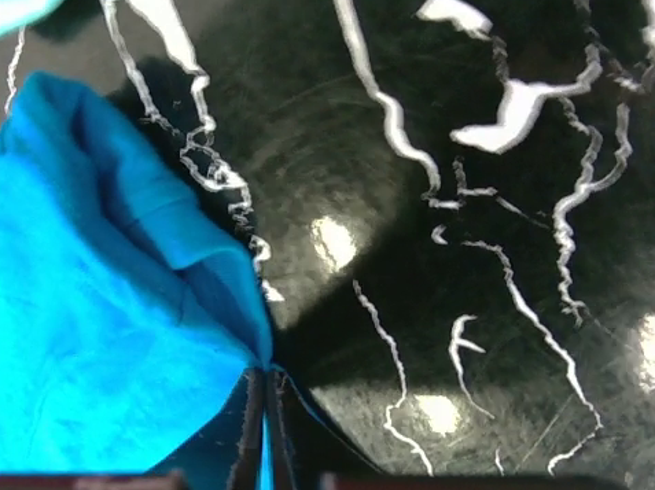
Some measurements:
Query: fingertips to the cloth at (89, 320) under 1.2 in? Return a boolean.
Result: False
